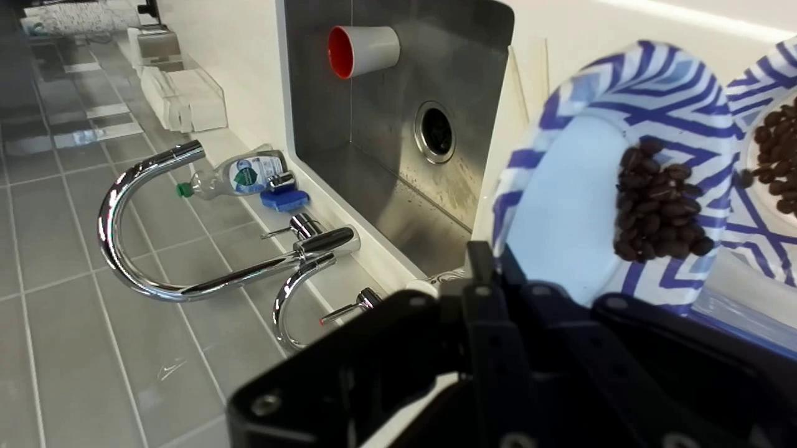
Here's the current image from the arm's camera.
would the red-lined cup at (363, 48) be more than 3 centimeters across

Yes

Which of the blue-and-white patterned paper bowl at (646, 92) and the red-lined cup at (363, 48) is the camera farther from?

Of the two, the blue-and-white patterned paper bowl at (646, 92) and the red-lined cup at (363, 48), the farther is the red-lined cup.

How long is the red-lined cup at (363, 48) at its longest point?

Along its longest axis, the red-lined cup at (363, 48) measures 13.2 centimeters.

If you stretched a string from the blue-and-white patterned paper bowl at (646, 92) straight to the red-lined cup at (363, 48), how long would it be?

Straight-line distance, the blue-and-white patterned paper bowl at (646, 92) to the red-lined cup at (363, 48): 72.2 centimeters.

